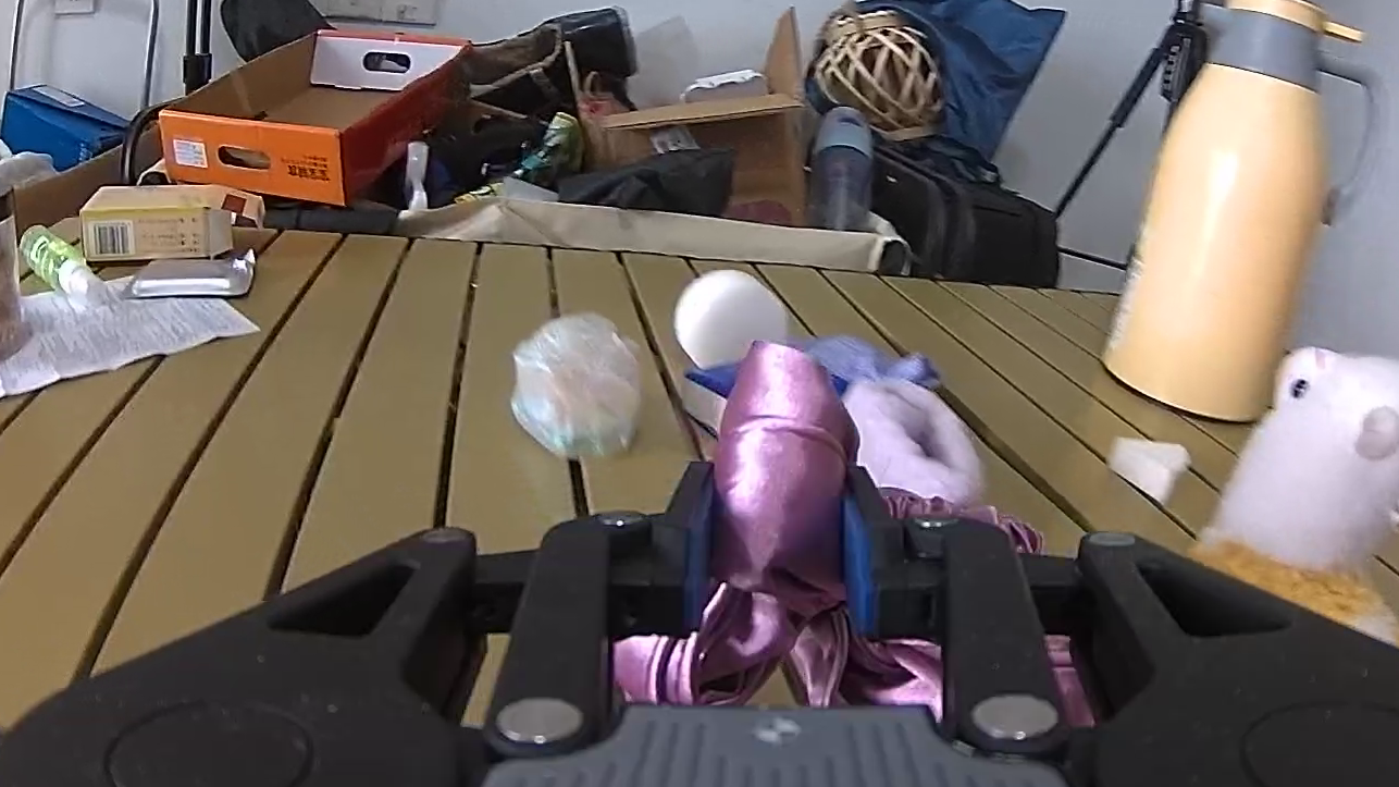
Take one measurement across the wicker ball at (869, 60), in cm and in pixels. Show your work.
True size ≈ 22.3 cm
Edges: (822, 28), (942, 110)
Size in pixels = sqrt((942 - 822)^2 + (110 - 28)^2) = 145 px
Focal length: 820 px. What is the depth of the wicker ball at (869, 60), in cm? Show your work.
Distance from the camera = focal length * true size / size in pixels = 820 * 22.3 / 145 = 126.1 cm
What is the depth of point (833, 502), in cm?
13.6
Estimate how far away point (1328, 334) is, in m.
2.17
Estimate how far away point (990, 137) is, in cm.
118.8
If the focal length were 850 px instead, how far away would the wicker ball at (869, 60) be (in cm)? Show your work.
Distance from the camera = focal length * true size / size in pixels = 850 * 22.3 / 145 = 130.7 cm
